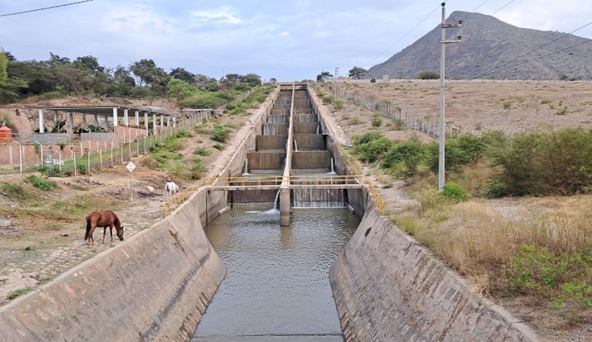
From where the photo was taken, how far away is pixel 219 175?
33.5 metres

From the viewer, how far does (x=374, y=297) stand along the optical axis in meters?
12.7

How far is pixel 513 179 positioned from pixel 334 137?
30.4 metres

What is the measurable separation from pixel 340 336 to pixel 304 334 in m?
1.10

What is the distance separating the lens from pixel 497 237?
30.8 feet

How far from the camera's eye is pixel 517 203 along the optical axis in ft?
52.5

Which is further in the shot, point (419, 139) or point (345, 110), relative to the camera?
point (345, 110)

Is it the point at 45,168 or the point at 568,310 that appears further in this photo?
the point at 45,168

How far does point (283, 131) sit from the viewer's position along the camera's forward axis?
5909cm

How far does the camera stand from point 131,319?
1093cm

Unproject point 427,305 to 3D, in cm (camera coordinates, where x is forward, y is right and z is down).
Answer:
(948, 282, 289)

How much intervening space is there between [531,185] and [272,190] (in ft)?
62.6

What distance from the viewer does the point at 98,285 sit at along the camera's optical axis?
10750 mm

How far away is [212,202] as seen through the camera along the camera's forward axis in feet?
95.0

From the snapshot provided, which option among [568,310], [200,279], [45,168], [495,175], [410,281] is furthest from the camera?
[45,168]

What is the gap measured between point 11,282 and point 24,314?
6.07ft

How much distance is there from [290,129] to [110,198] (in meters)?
32.5

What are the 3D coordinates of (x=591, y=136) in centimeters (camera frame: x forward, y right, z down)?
(1596, 1070, -125)

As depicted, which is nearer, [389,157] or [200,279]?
[200,279]

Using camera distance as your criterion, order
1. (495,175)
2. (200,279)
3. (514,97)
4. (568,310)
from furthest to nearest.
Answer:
(514,97) → (495,175) → (200,279) → (568,310)

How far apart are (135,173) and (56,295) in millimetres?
20694

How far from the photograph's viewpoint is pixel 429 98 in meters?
73.2

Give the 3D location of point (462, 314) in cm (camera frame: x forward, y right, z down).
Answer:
(801, 303, 261)
